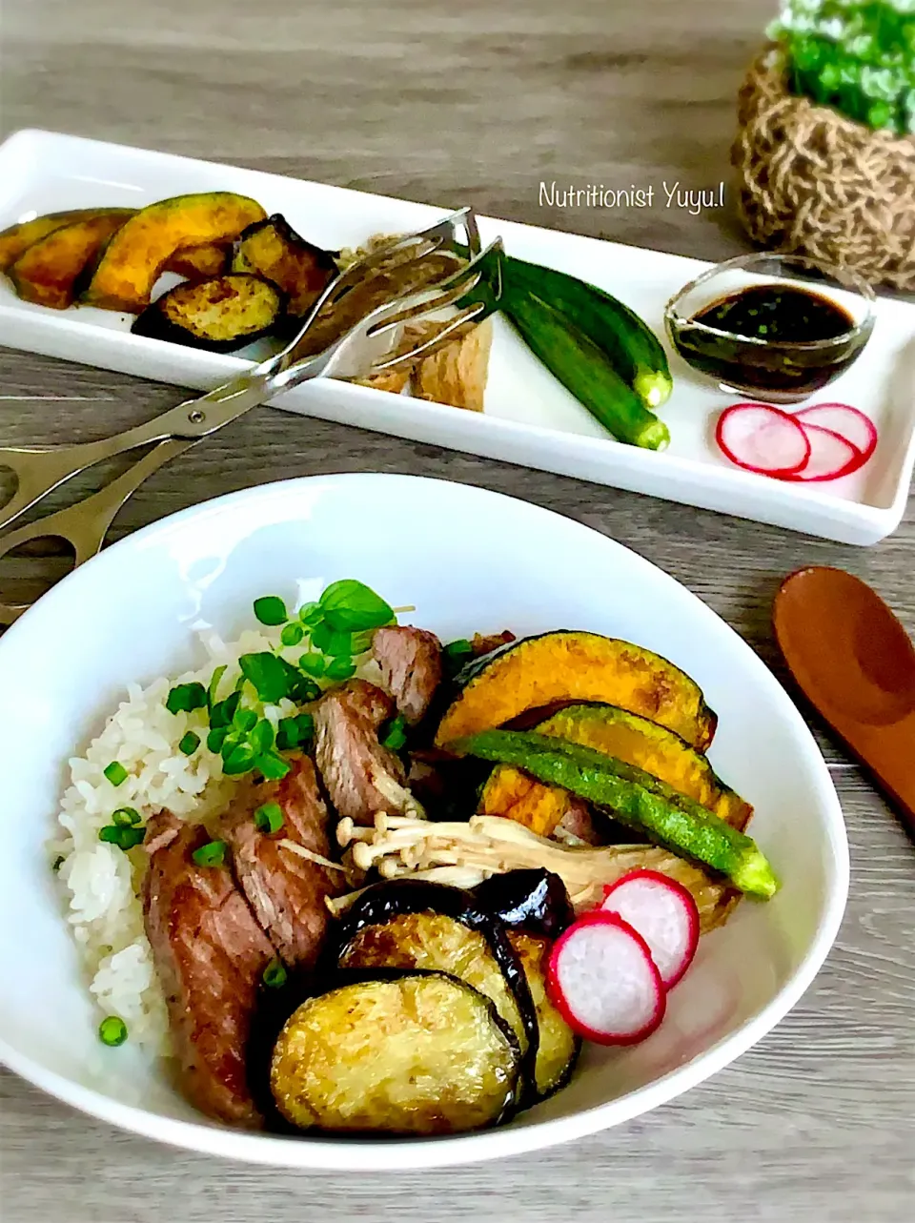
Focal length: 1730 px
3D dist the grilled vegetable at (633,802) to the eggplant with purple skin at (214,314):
26.6 cm.
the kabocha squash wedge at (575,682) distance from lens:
45.7 cm.
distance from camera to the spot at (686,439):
59.8 cm.
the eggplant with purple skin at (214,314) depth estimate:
60.2 cm.
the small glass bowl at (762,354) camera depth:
59.1 cm.
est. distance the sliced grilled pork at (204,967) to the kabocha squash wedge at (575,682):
12.2 cm.
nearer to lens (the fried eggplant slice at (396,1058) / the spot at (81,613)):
The fried eggplant slice at (396,1058).
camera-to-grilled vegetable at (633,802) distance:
42.3 cm.
